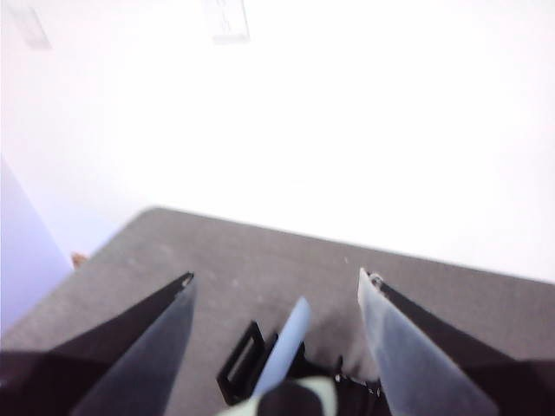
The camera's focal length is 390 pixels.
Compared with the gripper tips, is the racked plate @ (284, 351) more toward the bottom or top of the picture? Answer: bottom
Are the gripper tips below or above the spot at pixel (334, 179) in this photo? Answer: below
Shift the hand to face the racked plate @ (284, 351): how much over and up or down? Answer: 2 millimetres to the right / 309 millimetres down
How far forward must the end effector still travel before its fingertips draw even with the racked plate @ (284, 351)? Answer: 316 millimetres
